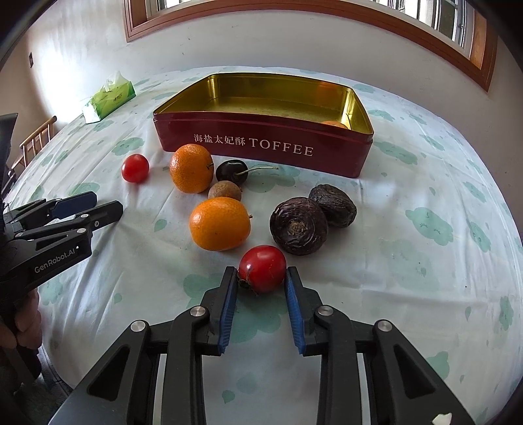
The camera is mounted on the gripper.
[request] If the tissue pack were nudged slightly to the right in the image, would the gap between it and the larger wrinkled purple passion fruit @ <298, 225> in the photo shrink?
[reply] Yes
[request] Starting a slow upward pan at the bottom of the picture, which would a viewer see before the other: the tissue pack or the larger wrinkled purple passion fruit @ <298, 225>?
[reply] The larger wrinkled purple passion fruit
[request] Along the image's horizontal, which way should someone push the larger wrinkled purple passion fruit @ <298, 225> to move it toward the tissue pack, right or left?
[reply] Left
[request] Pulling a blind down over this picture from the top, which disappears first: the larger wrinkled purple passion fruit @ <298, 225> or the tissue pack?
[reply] The tissue pack
